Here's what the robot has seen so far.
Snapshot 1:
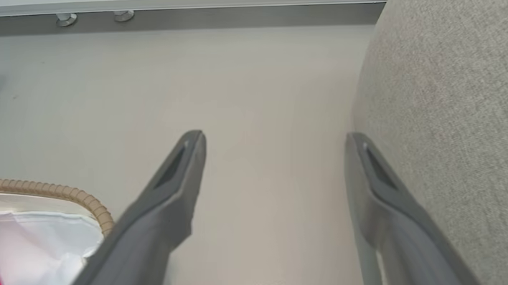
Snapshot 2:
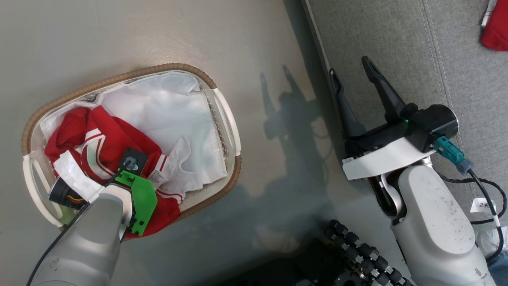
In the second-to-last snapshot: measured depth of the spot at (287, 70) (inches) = 22
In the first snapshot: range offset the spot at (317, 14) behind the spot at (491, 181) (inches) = 19
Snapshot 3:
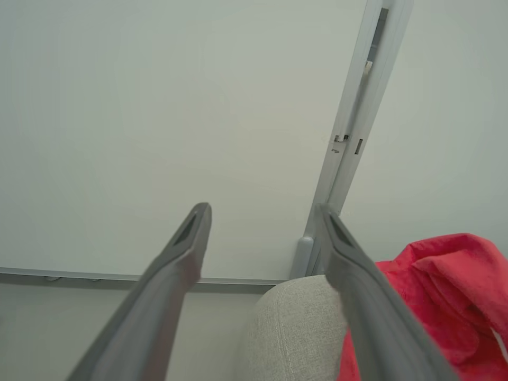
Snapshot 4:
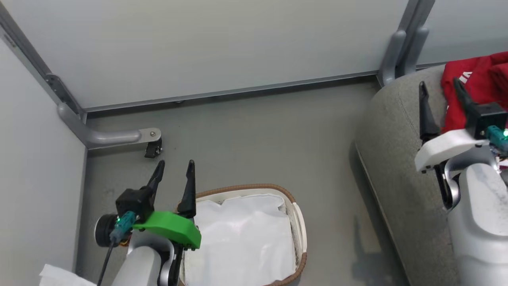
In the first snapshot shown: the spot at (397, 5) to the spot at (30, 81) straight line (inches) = 23
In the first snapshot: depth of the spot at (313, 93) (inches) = 21
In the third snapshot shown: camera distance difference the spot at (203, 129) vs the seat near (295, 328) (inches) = 8
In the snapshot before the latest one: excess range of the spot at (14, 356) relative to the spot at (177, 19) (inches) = 4
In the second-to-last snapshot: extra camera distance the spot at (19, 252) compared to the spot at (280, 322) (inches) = 11
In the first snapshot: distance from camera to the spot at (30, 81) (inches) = 23
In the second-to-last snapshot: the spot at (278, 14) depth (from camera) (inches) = 17
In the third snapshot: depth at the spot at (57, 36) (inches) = 16
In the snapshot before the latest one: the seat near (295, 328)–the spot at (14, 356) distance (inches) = 24
